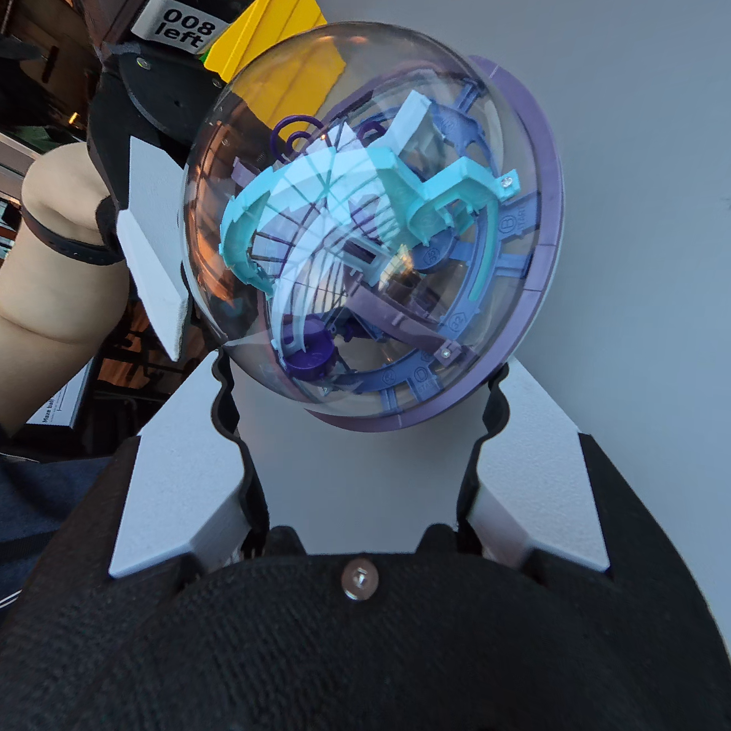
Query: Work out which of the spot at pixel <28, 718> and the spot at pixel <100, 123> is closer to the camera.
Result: spot at pixel <28, 718>
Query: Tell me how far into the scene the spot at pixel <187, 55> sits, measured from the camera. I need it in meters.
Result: 0.169
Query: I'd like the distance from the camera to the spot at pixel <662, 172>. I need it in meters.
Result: 0.158
